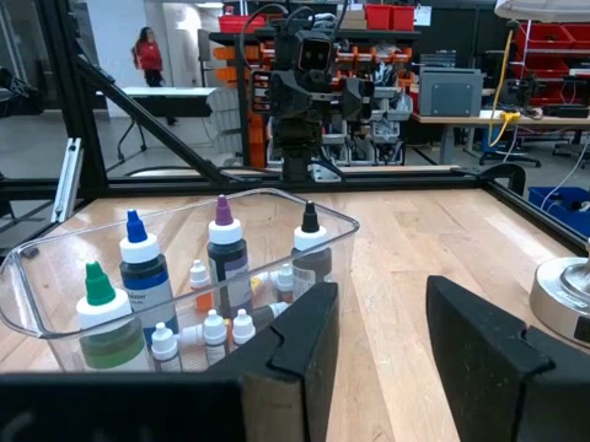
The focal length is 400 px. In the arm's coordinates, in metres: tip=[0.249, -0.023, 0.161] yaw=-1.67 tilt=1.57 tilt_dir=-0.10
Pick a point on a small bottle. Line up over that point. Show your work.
Small bottle: at (166, 356)
Where the gripper would land: below the image
Error right in the image ≈ -0.124 m
Error up in the image ≈ 0.114 m
Image right, in the arm's axes = (cos(yaw), sin(yaw)) = (cos(-1.67), sin(-1.67)) = (-0.099, -0.995)
Image up, in the arm's axes = (-sin(yaw), cos(yaw)) = (0.995, -0.099)
Move = error right × image right + error up × image up = -0.124 × (-0.099, -0.995) + 0.114 × (0.995, -0.099) = (0.126, 0.112) m
Target = tip + move = (0.249, -0.023) + (0.126, 0.112) = (0.375, 0.089) m
Distance to move = √(0.126² + 0.112²) = 0.169 m
Lined up before the move (within 0.02 m)? 0.169 ≥ 0.02, so no
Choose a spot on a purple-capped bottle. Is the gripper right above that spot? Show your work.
Purple-capped bottle: at (226, 249)
Where the gripper would land: below the image
Error right in the image ≈ -0.103 m
Error up in the image ≈ 0.196 m
Image right, in the arm's axes = (cos(yaw), sin(yaw)) = (cos(-1.67), sin(-1.67)) = (-0.099, -0.995)
Image up, in the arm's axes = (-sin(yaw), cos(yaw)) = (0.995, -0.099)
Move = error right × image right + error up × image up = -0.103 × (-0.099, -0.995) + 0.196 × (0.995, -0.099) = (0.205, 0.083) m
Target = tip + move = (0.249, -0.023) + (0.205, 0.083) = (0.454, 0.060) m
Distance to move = √(0.205² + 0.083²) = 0.221 m
Lined up (within 0.02 m)? 0.221 ≥ 0.02, so no
